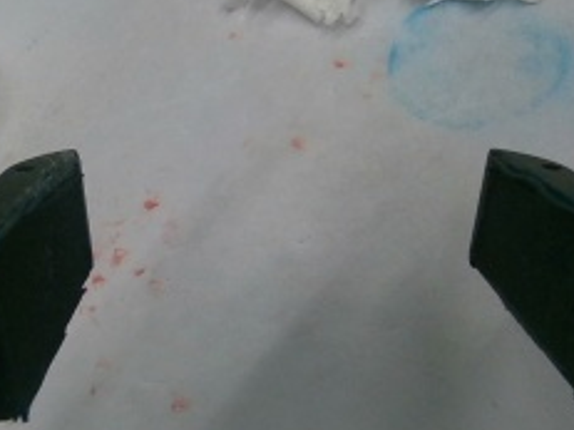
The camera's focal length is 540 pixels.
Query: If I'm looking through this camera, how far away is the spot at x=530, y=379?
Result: ~109 millimeters
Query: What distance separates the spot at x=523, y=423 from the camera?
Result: ~106 millimeters
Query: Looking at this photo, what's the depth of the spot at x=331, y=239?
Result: ~135 millimeters
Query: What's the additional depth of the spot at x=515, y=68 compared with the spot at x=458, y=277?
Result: ~22 millimeters
